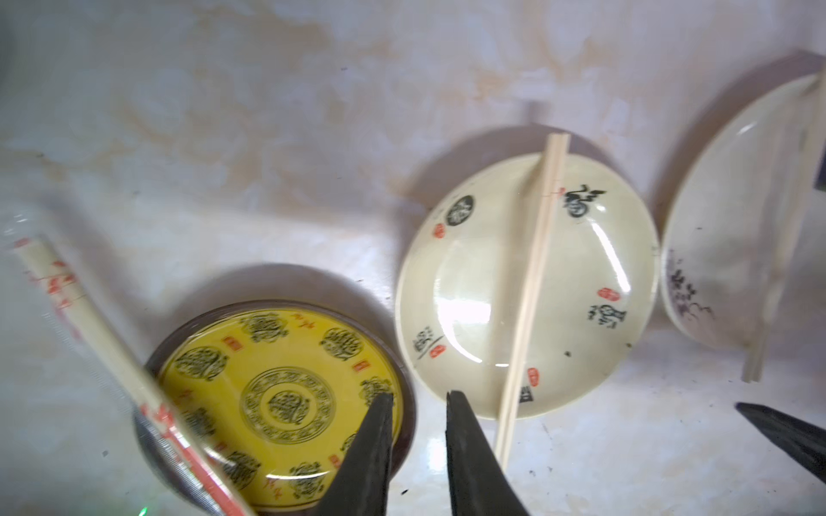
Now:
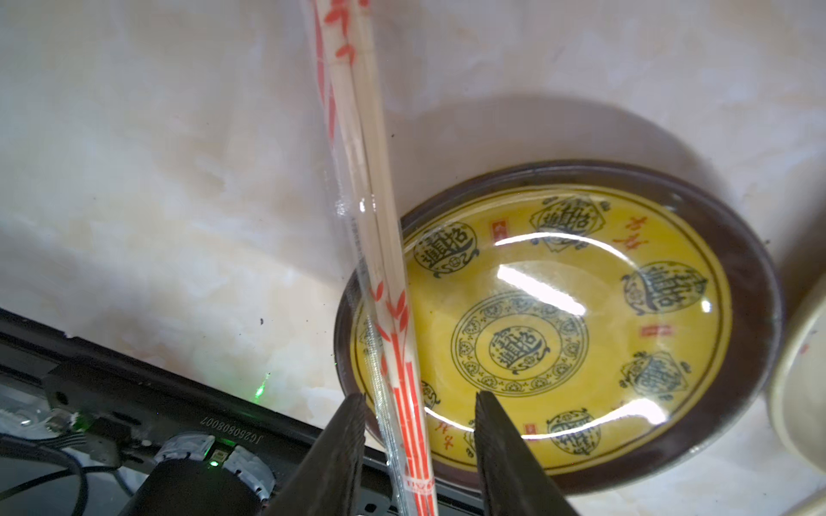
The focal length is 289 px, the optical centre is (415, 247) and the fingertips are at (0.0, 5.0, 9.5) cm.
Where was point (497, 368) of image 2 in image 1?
[284, 424]
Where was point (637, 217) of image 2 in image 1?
[294, 314]
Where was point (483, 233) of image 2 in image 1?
[222, 346]
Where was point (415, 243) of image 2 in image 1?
[173, 368]
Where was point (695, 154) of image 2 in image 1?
[318, 269]
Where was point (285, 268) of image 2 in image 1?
[107, 408]
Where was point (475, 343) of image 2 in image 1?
[259, 413]
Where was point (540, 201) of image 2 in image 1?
[238, 322]
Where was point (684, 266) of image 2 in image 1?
[340, 328]
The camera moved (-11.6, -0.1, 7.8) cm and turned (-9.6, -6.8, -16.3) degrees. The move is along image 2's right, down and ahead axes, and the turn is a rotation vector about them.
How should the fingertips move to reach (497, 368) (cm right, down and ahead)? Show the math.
Same point in image 1: (284, 424)
Lens distortion: small
Without the rotation = (284, 424) rotated by (9.6, 6.8, 16.3) degrees = (298, 324)
Parallax in x = 298 - 497 = -199 px
Pixels from centre = 298 - 415 = -117 px
Depth = (focal length * move right - pixels from centre * move ahead) / parallax = (289 * (-11.6) - (-117) * 7.8) / (-199) = (-3352.4 - (-912.6)) / (-199) = -2439.8 / (-199) = 12.3 cm
Right of the camera ≈ 3.5 cm
Down from the camera ≈ 4.8 cm
From the fingertips = (right, down, depth) - fingertips = (3.5, 4.8, 12.3) - (0.0, 5.0, 9.5) = (3.5, -0.2, 2.8) cm
Between the fingers? no
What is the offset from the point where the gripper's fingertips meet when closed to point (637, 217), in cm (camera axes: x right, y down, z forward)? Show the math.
Same point in image 1: (294, 314)
Lens distortion: small
Without the rotation = (294, 314) rotated by (9.6, 6.8, 16.3) degrees = (327, 234)
Parallax in x = 327 - 637 = -310 px
Pixels from centre = 327 - 415 = -88 px
Depth = (focal length * move right - pixels from centre * move ahead) / parallax = (289 * (-11.6) - (-88) * 7.8) / (-310) = (-3352.4 - (-686.4)) / (-310) = -2666 / (-310) = 8.6 cm
Right of the camera = (x - centre x) * depth / focal length = (637 - 415) * 8.6 / 289 = 6.6 cm
Down from the camera = (y - centre y) * depth / focal length = (217 - 247) * 8.6 / 289 = -0.9 cm
From the fingertips = (right, down, depth) - fingertips = (6.6, -0.9, 8.6) - (0.0, 5.0, 9.5) = (6.6, -5.9, -0.9) cm
Between the fingers? no
